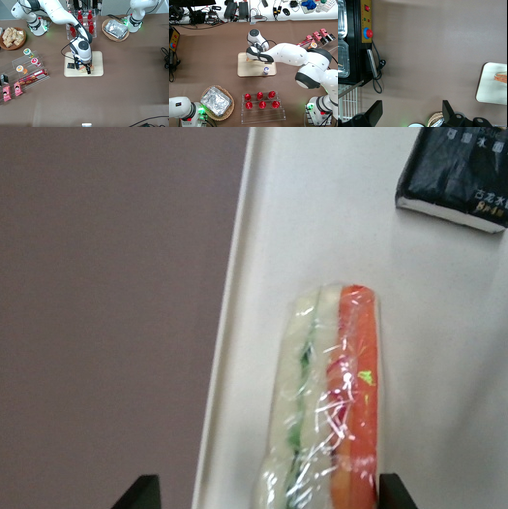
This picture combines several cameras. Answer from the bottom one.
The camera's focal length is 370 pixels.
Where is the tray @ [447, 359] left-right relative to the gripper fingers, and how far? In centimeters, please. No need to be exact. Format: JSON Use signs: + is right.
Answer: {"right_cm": 9}
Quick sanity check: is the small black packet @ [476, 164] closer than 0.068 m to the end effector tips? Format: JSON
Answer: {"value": false}
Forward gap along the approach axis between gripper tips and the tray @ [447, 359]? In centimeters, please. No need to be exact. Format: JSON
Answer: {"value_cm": 5}
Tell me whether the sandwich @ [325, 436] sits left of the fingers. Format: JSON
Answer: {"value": false}
